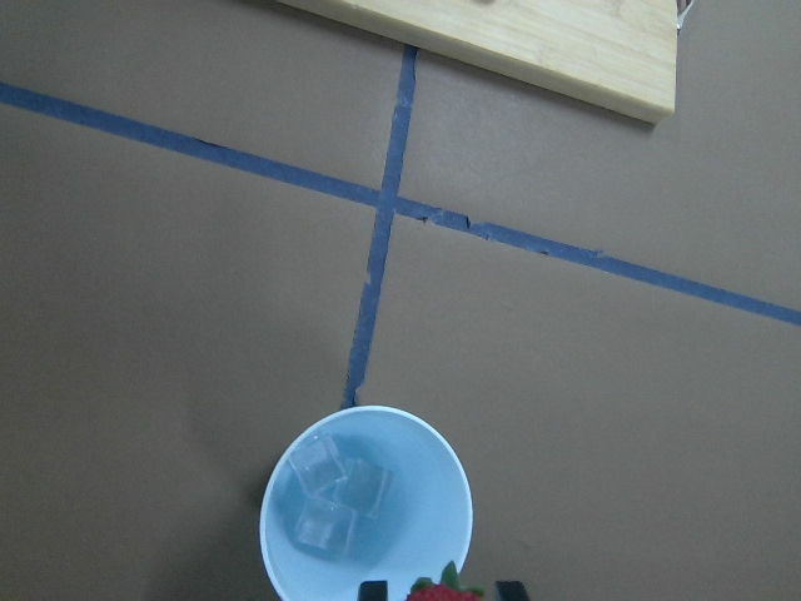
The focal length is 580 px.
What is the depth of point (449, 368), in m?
0.31
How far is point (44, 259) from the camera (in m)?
0.26
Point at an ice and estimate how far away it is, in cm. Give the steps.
Pixel: (359, 491)
Edges: (353, 508), (372, 463)
Size in pixels = sqrt((372 - 353)**2 + (508 - 463)**2) = 49 px
Physical size ~ 2.2 cm
Depth = focal length * physical size / size in pixels = 580 * 2.2 / 49 = 26.0 cm
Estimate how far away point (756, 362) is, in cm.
37.6
